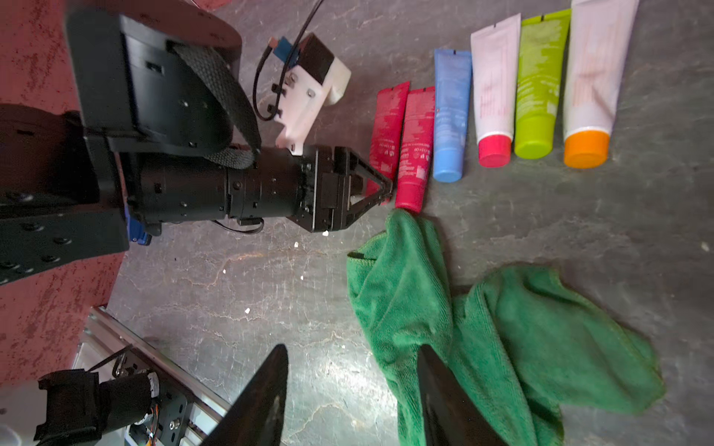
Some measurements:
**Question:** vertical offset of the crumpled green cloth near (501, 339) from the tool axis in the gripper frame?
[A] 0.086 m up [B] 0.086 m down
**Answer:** B

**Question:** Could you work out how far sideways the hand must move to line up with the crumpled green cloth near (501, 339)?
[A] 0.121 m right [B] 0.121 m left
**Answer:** A

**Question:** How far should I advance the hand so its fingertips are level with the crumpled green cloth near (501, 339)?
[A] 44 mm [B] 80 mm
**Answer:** B

